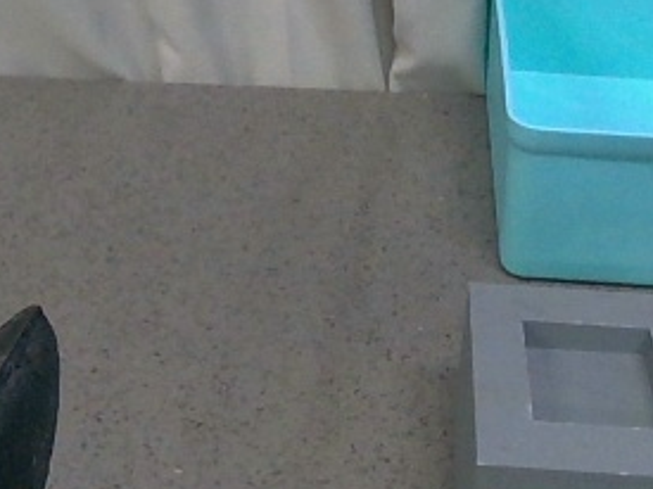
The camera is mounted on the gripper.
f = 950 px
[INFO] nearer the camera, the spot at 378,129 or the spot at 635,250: spot at 635,250
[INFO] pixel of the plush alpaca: not in view
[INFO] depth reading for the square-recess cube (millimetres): 328
